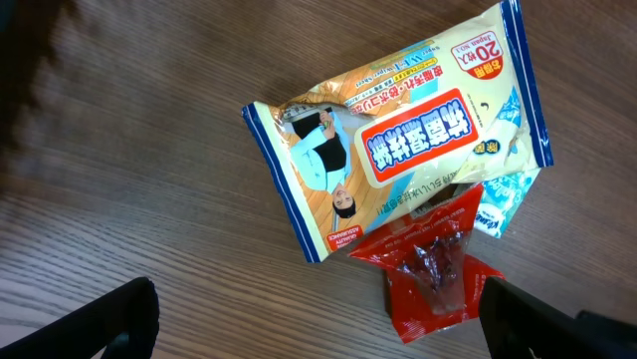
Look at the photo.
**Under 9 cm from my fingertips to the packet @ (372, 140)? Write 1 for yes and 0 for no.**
0

